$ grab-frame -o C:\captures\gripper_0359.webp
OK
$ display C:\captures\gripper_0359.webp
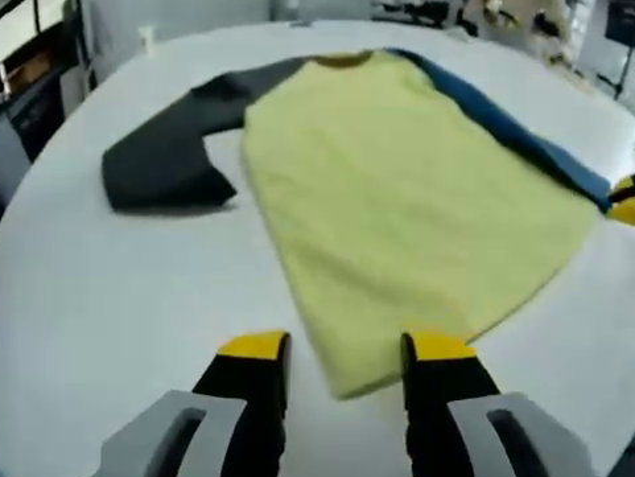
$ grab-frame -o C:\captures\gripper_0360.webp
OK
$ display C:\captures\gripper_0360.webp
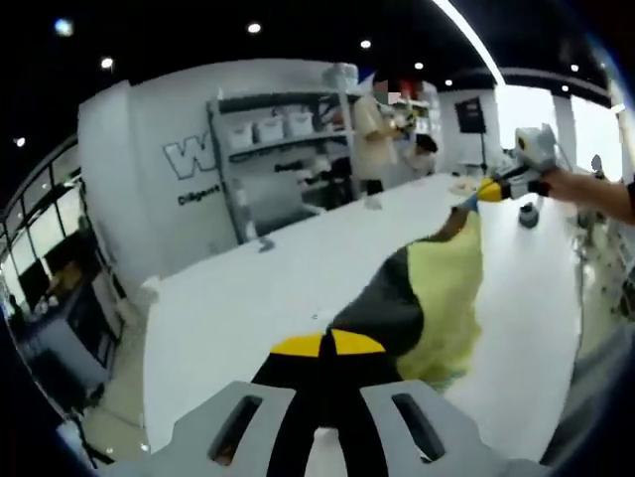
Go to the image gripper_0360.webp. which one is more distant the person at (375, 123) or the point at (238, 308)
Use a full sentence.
Between the person at (375, 123) and the point at (238, 308), the object deeper in the scene is the person at (375, 123).

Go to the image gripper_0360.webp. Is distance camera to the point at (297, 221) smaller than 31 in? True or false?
false

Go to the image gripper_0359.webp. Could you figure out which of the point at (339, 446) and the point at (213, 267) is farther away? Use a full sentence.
Depth comparison of the point at (339, 446) and the point at (213, 267): the farther is the point at (213, 267).

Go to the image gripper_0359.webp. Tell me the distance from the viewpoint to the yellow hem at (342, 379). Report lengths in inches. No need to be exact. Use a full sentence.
Along the camera's viewing axis, the yellow hem at (342, 379) is 5 in out.

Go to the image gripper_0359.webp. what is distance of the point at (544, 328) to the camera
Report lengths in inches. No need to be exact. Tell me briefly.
The point at (544, 328) is at a depth of 6 in.

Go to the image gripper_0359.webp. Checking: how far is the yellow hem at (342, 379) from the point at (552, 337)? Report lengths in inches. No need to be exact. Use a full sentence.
Between the yellow hem at (342, 379) and the point at (552, 337), the distance is 6 in.

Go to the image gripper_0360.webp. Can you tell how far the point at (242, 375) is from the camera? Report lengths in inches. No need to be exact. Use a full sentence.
Seen from the camera, the point at (242, 375) lies at a depth of 13 in.

